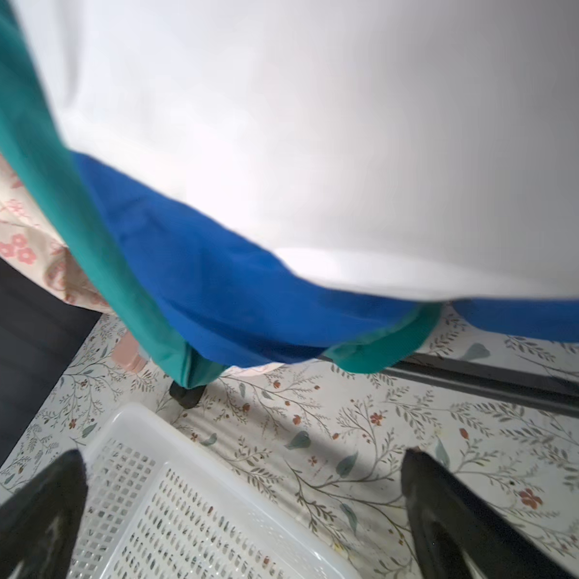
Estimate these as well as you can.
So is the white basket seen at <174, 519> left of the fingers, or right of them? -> Left.
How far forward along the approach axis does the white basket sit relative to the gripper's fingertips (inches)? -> Approx. 7.1 inches.
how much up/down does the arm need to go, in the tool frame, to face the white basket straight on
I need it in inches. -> 13.6 inches down.
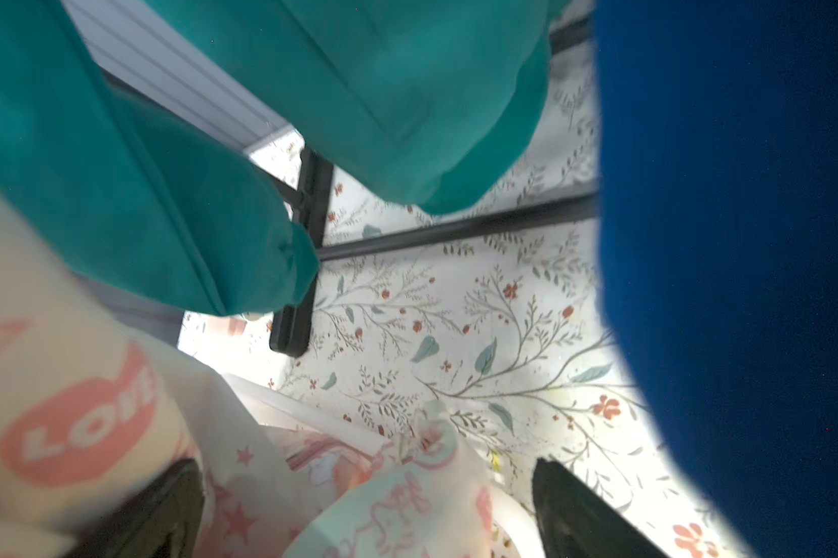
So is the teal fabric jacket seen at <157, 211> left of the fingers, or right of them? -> Left.
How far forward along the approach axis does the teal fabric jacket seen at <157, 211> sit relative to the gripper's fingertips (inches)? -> Approx. 2.5 inches.
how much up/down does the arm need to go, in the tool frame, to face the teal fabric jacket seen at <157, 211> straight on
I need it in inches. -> 2.1 inches up.
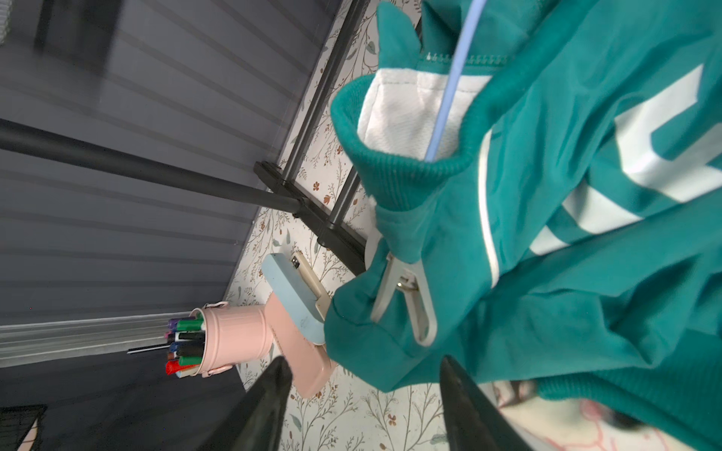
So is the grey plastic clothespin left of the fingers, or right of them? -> Right.
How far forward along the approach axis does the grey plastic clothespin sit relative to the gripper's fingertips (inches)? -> Approx. 1.5 inches.
